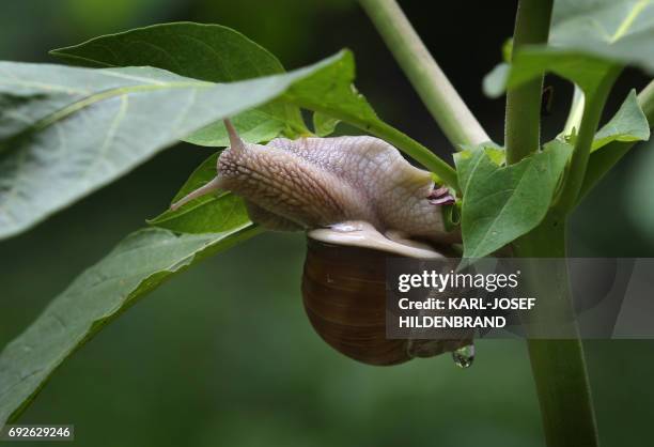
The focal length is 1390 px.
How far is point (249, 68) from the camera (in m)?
0.332
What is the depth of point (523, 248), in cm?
33.6
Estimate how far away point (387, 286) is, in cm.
36.2
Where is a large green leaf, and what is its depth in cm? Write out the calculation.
Pixel: (197, 63)
Opposite edges: (53, 50), (299, 112)
Size in pixels = √((299 − 53)² + (112 − 50)²) = 254 px
True size ≈ 6.1 cm
Depth = focal length × true size ÷ size in pixels = 1390 × 6.1 ÷ 254 = 33.4 cm
